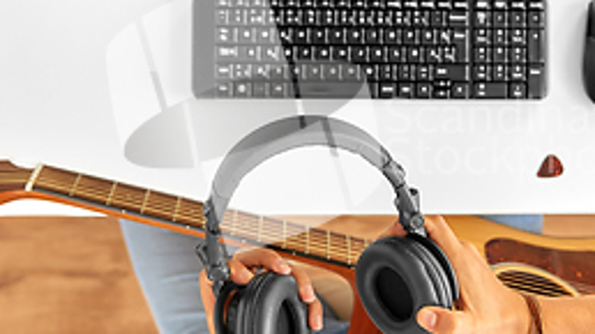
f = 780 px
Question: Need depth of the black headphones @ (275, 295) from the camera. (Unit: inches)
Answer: It's 23 in away.

